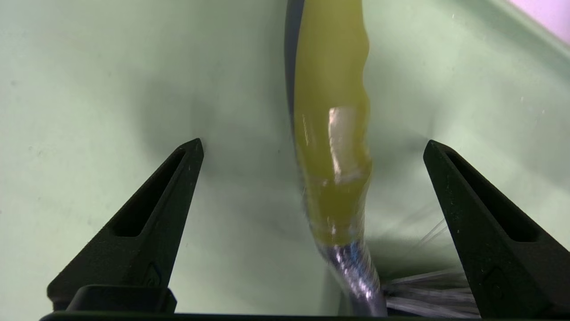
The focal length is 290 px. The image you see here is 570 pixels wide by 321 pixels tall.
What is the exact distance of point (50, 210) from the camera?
141 millimetres

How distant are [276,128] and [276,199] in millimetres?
36

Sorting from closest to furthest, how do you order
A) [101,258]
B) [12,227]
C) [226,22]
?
[101,258], [226,22], [12,227]

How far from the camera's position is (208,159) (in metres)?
0.138

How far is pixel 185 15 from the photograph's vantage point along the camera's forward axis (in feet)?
0.397

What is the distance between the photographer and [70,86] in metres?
0.125

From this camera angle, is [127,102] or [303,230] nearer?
[127,102]

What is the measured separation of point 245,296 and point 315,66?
130 mm

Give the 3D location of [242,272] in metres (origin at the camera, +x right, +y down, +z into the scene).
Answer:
(-0.025, 0.059, 0.158)

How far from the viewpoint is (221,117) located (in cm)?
13.3

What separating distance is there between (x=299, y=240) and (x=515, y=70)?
12.8 cm

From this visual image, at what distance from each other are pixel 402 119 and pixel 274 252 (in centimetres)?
9.4

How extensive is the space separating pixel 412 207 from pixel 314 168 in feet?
0.240

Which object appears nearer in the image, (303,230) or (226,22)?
(226,22)

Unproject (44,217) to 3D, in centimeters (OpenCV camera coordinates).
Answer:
(-12.1, 2.7, 14.2)

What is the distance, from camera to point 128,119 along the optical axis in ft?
0.429

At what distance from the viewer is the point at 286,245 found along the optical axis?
0.155 meters

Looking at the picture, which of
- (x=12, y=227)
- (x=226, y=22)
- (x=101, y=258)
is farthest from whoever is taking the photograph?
(x=12, y=227)

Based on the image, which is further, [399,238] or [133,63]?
[399,238]

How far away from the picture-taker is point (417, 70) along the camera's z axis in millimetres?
131

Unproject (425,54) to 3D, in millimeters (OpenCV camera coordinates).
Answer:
(62, -49, 129)

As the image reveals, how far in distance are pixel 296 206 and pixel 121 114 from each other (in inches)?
3.65

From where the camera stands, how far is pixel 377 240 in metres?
0.150
